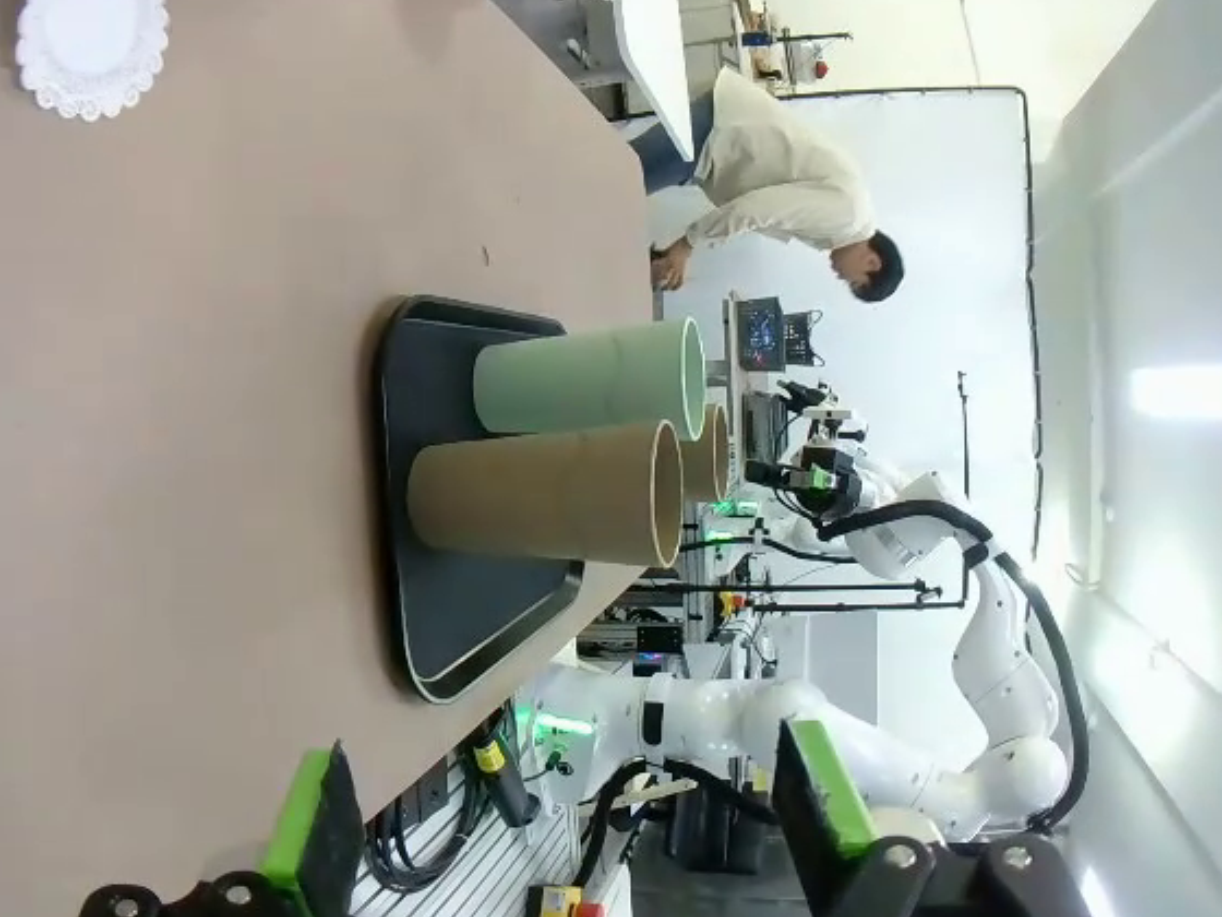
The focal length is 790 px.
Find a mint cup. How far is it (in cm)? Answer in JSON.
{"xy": [623, 376], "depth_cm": 52.0}
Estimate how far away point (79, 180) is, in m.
0.24
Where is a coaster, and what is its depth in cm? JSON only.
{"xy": [90, 53], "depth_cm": 24.0}
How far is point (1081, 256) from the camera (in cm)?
340.8
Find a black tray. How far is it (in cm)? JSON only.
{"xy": [463, 610], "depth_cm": 54.1}
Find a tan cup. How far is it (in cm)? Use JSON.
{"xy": [594, 492], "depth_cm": 43.1}
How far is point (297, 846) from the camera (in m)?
0.10
